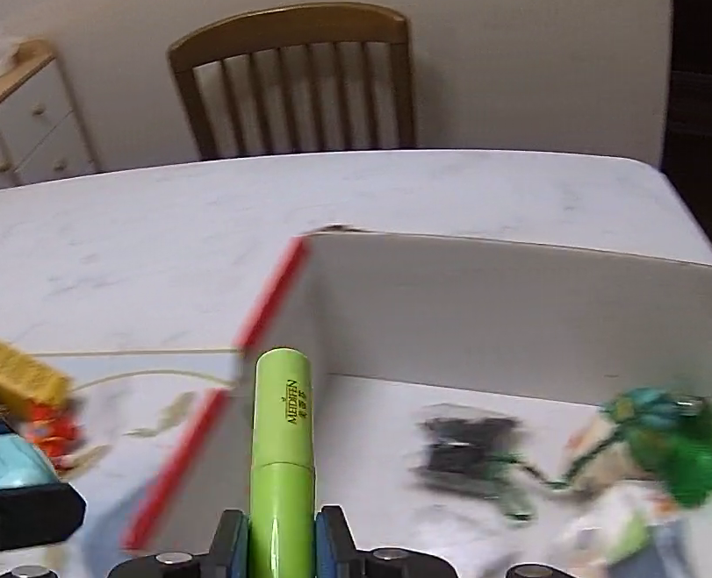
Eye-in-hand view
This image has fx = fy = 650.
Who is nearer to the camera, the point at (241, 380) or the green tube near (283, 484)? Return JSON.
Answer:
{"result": "green tube near (283, 484)"}
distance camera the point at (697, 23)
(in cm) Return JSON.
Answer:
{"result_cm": 250.4}
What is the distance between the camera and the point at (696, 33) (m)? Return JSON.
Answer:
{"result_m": 2.533}
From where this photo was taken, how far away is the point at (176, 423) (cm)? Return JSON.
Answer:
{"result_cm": 41.0}
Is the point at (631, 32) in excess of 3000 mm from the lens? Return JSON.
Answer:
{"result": false}
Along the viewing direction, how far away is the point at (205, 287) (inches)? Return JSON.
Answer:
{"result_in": 20.7}
